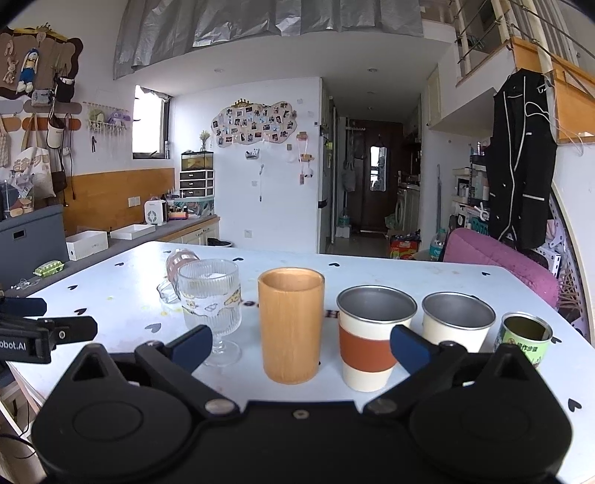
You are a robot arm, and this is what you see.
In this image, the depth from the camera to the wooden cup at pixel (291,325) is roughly 0.3 metres.
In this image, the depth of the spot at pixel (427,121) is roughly 2.1 metres.
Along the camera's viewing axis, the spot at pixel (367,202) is 4.5 metres out.
